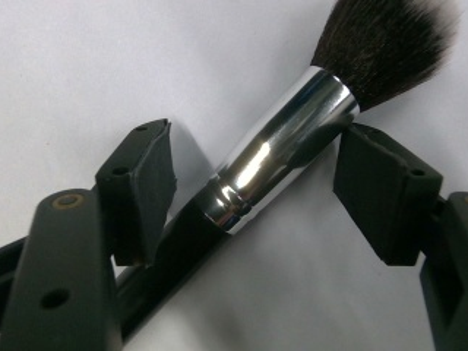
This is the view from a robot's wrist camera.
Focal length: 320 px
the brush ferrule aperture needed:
18 mm
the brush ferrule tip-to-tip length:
52 mm
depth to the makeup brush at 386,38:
80 mm
